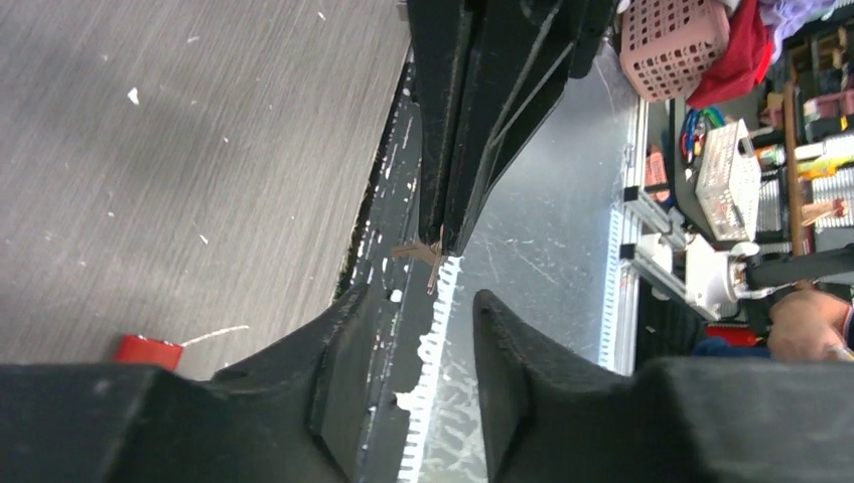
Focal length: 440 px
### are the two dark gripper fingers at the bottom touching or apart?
apart

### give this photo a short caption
gripper view over a cluttered workbench

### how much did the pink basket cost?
can't tell the basket's price from a photo.

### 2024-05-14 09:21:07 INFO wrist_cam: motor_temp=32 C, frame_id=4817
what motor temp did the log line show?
the log line showed a motor temp of 32 c.

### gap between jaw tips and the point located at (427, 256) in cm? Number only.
1.4

